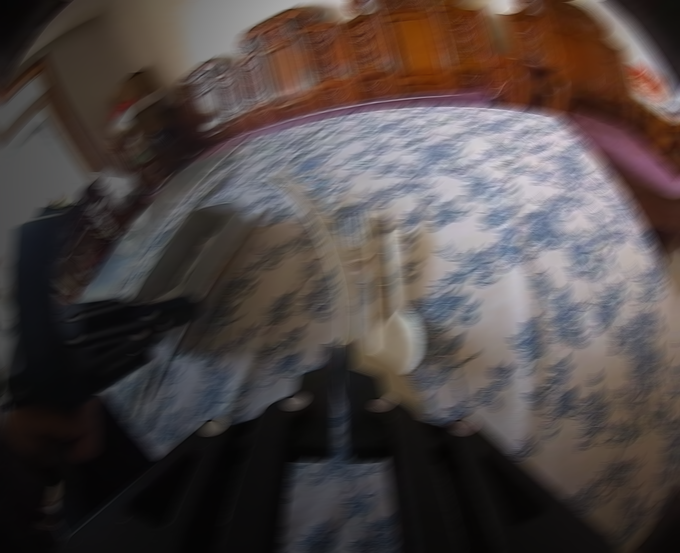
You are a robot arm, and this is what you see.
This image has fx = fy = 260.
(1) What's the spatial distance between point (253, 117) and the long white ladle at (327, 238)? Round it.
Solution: They're about 165 centimetres apart.
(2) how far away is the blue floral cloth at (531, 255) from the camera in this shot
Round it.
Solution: 20 centimetres or so.
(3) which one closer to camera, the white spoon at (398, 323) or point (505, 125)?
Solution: The white spoon at (398, 323), I think.
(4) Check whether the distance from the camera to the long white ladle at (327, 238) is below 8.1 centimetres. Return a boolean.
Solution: false
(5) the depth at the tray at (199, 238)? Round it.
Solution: It's 38 centimetres away.
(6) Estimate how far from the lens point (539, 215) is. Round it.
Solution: About 22 centimetres.
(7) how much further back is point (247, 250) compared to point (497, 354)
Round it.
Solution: 17 centimetres, approximately.
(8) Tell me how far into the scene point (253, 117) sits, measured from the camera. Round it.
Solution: Maybe 132 centimetres.
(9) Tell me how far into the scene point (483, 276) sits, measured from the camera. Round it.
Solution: Point (483, 276) sits about 21 centimetres away.
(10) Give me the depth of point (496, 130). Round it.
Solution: It's roughly 36 centimetres from the lens.
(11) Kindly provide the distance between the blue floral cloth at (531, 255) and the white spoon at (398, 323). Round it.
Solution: My estimate is 15 centimetres.
